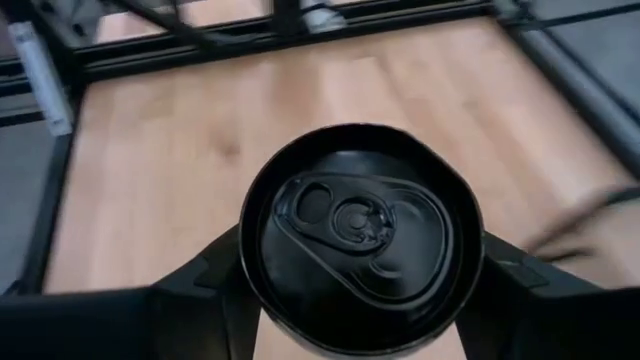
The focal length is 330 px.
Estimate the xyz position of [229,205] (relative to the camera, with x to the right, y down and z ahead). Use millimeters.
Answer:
(-112, 31, 403)

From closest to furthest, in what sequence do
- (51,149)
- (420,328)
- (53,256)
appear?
(420,328), (53,256), (51,149)

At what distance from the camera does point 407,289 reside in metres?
0.079

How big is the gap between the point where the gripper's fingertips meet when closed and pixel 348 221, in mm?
24

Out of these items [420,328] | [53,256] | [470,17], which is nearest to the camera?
[420,328]

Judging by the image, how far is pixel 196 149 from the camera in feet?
1.480

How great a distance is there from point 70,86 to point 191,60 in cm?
19.2

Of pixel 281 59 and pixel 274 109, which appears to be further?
pixel 281 59

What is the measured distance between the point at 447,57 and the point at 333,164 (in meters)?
0.528

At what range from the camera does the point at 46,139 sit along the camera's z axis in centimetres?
46.7

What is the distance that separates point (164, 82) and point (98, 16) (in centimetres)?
24.0

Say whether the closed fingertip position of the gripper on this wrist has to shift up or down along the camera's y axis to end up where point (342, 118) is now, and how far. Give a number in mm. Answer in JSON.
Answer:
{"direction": "up", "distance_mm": 109}

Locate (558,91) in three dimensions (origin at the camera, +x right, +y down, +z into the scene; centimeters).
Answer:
(36.1, -13.5, 48.6)

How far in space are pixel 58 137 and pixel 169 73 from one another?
7.38 inches

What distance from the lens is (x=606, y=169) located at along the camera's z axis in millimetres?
415

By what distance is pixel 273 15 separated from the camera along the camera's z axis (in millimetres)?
529

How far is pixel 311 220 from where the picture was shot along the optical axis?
87 mm

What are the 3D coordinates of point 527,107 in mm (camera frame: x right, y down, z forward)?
(305, -108, 474)

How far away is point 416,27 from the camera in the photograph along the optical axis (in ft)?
1.912

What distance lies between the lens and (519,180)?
411 millimetres

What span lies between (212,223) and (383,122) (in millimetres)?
269

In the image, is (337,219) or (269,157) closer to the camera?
(337,219)

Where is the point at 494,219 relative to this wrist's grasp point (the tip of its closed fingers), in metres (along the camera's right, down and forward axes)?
(0.197, 0.027, 0.275)

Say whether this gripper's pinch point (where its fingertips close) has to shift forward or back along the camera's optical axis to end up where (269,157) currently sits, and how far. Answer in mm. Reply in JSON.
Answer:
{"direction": "forward", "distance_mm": 331}

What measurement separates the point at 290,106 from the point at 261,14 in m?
0.253

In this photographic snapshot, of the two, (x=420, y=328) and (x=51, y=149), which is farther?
(x=51, y=149)

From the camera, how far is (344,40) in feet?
1.864
